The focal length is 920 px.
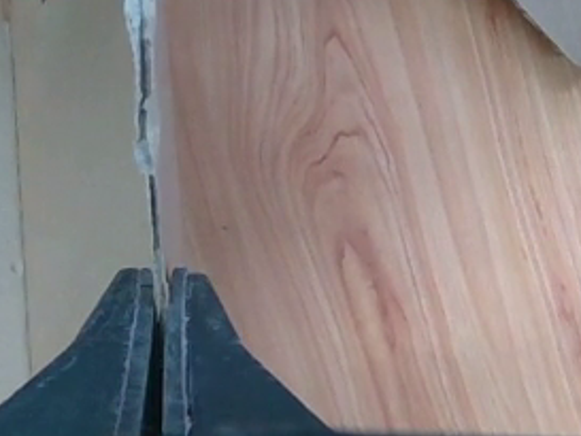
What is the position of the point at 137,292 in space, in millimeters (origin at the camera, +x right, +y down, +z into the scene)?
(-22, 11, 129)

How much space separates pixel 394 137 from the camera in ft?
1.253

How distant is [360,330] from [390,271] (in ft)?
0.089

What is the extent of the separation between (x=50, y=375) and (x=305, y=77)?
0.290m

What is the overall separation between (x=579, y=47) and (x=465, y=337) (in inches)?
4.88

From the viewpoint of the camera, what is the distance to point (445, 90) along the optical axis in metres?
0.387

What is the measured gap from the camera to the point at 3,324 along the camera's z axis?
1.124 feet

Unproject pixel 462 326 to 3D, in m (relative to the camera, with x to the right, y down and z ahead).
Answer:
(0.068, 0.044, 0.388)

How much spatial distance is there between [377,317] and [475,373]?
4.7 cm

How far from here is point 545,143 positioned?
0.396 meters

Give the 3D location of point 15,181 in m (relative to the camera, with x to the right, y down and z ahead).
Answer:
(-0.107, -0.014, 0.343)

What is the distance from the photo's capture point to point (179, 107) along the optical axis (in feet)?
1.192

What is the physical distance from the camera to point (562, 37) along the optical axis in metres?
0.371

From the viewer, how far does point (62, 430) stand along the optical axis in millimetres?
81

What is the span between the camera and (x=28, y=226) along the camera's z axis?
0.337m

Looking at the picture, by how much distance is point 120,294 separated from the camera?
0.127 metres
